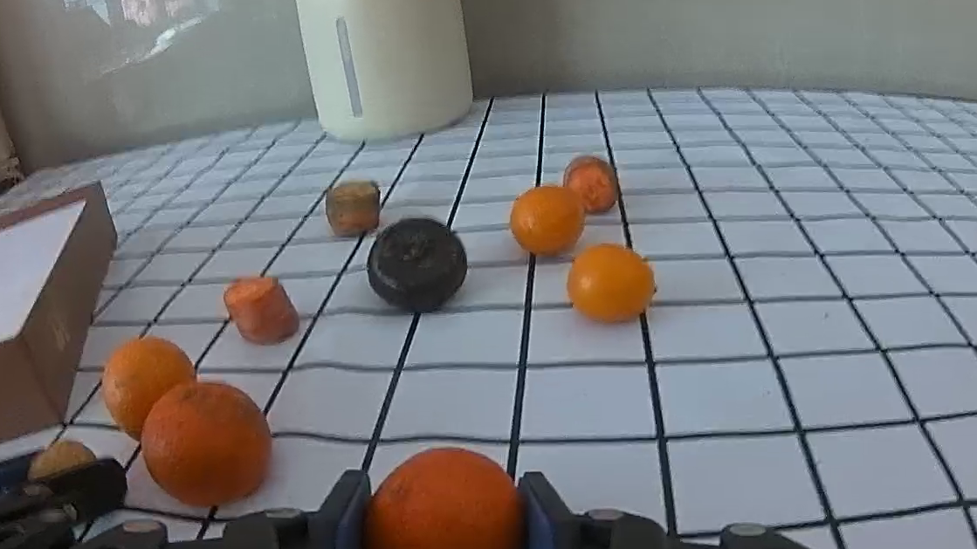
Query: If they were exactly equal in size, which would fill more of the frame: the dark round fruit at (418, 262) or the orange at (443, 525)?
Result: The orange
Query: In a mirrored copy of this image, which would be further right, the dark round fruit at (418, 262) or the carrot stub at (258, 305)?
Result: The carrot stub
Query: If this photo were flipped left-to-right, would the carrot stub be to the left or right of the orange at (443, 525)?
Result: Right
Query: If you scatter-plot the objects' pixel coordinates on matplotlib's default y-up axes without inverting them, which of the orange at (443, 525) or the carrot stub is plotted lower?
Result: The carrot stub
